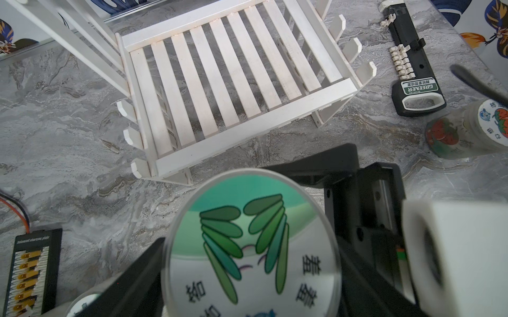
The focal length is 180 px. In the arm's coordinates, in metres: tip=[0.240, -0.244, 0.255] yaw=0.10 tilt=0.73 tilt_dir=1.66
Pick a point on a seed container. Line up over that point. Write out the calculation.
Seed container: pixel (253, 246)
Where the gripper would land: (250, 249)
Offset right in the picture ≈ 0.000 m
Offset up in the picture ≈ 0.005 m
Picture right, in the arm's axes = (cos(yaw), sin(yaw)) = (cos(0.10), sin(0.10)) = (0.995, 0.100)
Picture up, in the arm's axes = (-sin(yaw), cos(yaw)) = (-0.100, 0.995)
Move = offset right × picture right + offset up × picture up = 0.000 × (0.995, 0.100) + 0.005 × (-0.100, 0.995) = (-0.001, 0.005) m
Goal = tip + move = (0.240, -0.244) + (-0.001, 0.005) = (0.239, -0.239) m
Distance to move = √((-0.001)² + 0.005²) = 0.005 m
Lined up to begin with (within 0.02 m)? 0.005 < 0.02, so yes
